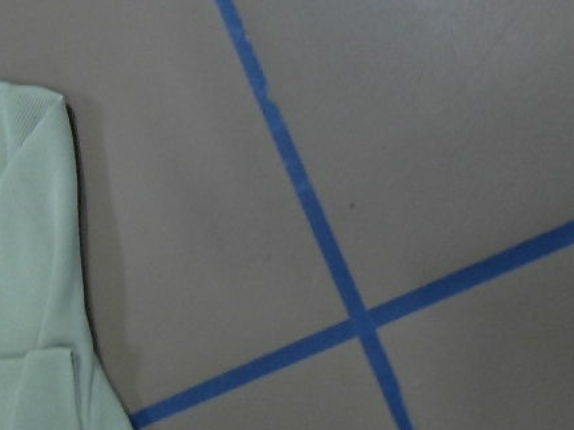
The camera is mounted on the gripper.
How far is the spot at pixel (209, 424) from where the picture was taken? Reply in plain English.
The spot at pixel (209, 424) has a depth from the camera of 34.1 cm.
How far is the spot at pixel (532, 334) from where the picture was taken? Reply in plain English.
The spot at pixel (532, 334) has a depth from the camera of 28.2 cm.
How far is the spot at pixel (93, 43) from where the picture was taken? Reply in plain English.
The spot at pixel (93, 43) has a depth from the camera of 39.1 cm.
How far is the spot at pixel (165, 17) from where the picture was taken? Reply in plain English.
The spot at pixel (165, 17) has a depth from the camera of 37.2 cm.
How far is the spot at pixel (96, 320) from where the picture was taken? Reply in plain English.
The spot at pixel (96, 320) has a depth from the camera of 37.4 cm.
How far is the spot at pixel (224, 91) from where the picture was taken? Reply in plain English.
The spot at pixel (224, 91) has a depth from the camera of 35.2 cm.
